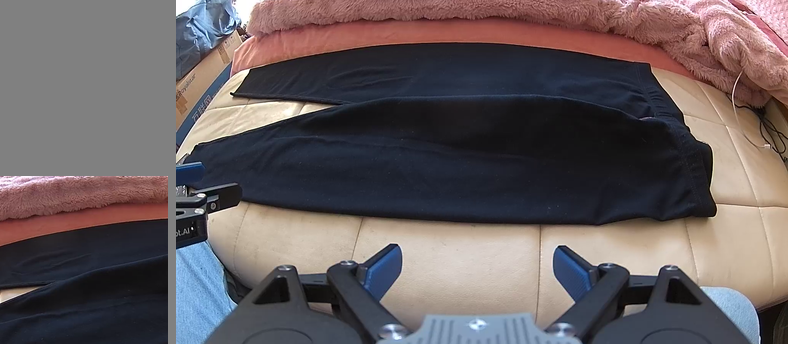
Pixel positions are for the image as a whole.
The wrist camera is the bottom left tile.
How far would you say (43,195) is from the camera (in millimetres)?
581

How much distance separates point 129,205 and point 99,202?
97mm

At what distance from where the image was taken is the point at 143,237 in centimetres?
51.0

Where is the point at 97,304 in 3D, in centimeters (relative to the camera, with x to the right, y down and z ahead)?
(2.2, 7.2, 35.1)

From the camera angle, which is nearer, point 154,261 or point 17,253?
point 154,261

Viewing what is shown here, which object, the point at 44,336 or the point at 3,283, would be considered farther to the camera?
the point at 3,283

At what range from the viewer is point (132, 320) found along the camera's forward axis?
323 millimetres

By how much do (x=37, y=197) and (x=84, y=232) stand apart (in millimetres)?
167

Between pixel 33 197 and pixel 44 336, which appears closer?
pixel 44 336

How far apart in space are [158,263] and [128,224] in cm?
20.5

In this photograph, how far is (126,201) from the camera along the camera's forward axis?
0.643 m

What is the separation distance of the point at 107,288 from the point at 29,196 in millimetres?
354

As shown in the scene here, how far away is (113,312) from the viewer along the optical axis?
1.105 ft

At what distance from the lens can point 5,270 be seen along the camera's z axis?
1.439 ft

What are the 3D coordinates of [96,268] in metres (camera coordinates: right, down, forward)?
(0.025, 0.016, 0.425)

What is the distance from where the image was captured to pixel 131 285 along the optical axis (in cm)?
37.4

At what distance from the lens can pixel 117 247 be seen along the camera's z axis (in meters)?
0.481
